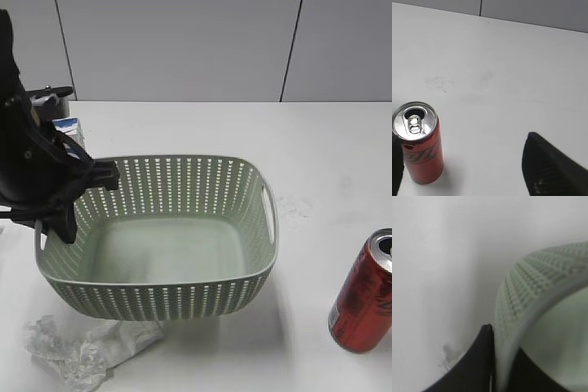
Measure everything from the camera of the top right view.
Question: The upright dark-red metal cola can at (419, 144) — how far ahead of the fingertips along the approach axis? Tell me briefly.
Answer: Roughly 11.3 cm.

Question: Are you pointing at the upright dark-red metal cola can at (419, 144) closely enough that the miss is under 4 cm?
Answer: no

